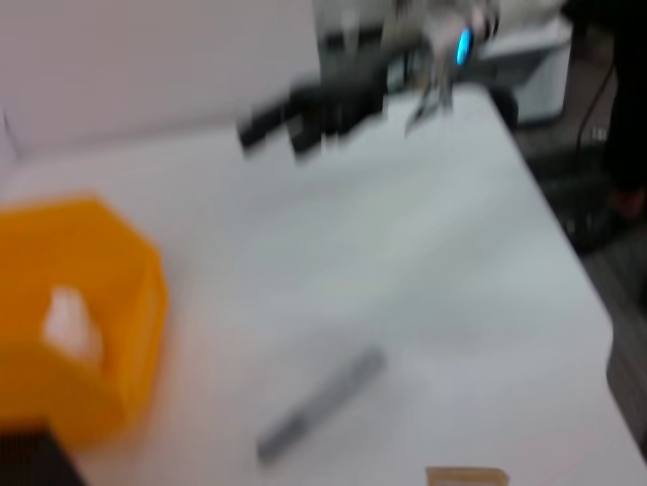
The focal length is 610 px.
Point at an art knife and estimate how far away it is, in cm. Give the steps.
Pixel: (318, 406)
Edge pixels: (258, 456), (383, 352)
Span in pixels = √((383 − 258)² + (456 − 352)²) = 163 px
Physical span ≈ 11.6 cm
Depth = focal length × physical span ÷ span in pixels = 610 × 11.6 ÷ 163 = 43.4 cm
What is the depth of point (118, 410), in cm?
42.2
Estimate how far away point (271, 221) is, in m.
0.614
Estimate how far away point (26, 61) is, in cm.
72.3
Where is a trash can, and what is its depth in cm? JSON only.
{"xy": [92, 294], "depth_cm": 50.9}
